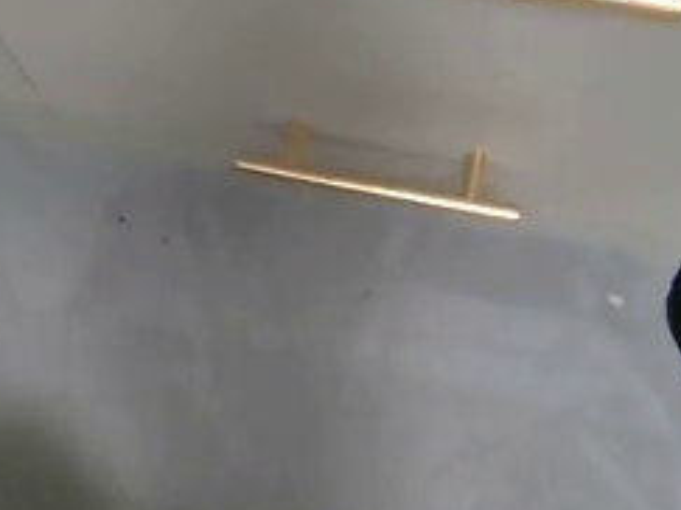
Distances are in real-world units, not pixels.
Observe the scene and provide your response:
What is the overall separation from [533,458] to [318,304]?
189mm

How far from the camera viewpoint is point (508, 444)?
0.65 metres

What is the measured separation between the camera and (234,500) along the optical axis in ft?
2.10

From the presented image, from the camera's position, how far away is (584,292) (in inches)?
26.64

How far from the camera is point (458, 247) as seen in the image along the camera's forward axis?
681mm

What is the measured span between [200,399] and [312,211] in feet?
0.53

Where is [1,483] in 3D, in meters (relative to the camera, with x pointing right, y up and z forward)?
(-0.247, -0.166, 0.635)

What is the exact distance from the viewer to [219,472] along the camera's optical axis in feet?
2.11

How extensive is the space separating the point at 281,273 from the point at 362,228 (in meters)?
0.07

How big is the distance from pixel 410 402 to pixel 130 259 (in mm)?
231

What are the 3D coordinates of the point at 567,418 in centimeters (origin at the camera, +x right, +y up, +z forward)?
(16.0, -11.7, 65.8)

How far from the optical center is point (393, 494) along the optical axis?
0.64m

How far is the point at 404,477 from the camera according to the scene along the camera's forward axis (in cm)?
64.7

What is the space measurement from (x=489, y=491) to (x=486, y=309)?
0.13 meters

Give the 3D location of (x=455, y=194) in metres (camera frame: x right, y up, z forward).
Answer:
(0.066, 0.035, 0.552)

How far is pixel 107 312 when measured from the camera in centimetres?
66.1

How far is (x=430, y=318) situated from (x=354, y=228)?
0.283 ft

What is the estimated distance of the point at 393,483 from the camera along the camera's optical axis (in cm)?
64.6
